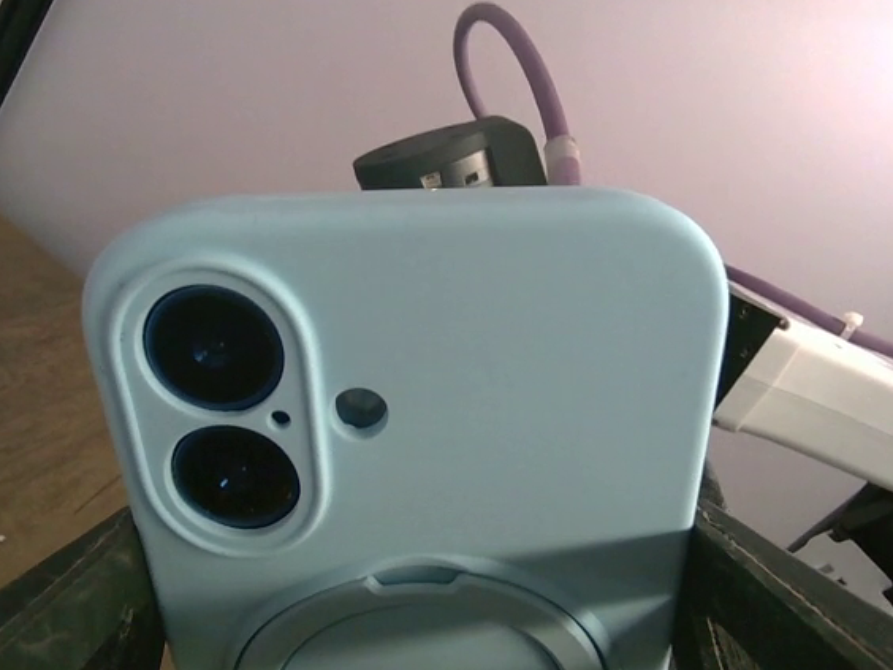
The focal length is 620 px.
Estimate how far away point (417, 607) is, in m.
0.08
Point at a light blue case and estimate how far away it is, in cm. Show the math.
Pixel: (485, 542)
Edge pixels: (114, 438), (705, 438)
Apparent size = 705 - 114 = 591 px
Real size ≈ 7.1 cm
Depth = focal length · real size / apparent size = 620 · 7.1 / 591 = 7.4 cm
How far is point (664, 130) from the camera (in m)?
0.59
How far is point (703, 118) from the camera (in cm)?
57.8
